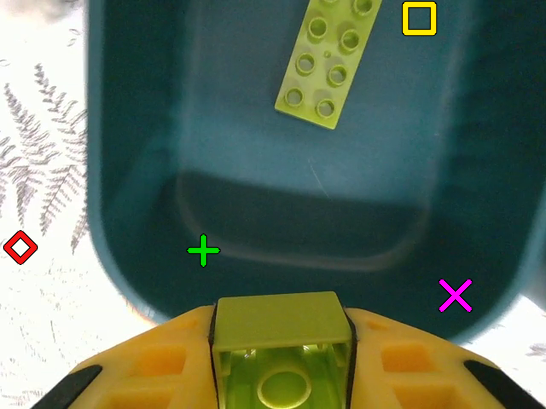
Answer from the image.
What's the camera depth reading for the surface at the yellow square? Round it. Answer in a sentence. From the look of it, the surface at the yellow square is 16 cm from the camera.
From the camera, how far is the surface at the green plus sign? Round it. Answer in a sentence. The depth at the surface at the green plus sign is 18 cm.
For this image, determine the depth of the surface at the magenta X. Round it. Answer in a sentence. The camera sees the surface at the magenta X at a depth of 14 cm.
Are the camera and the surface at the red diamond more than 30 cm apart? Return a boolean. false
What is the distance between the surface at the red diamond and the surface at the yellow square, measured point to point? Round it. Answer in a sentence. The direct distance between the surface at the red diamond and the surface at the yellow square works out to 25 cm.
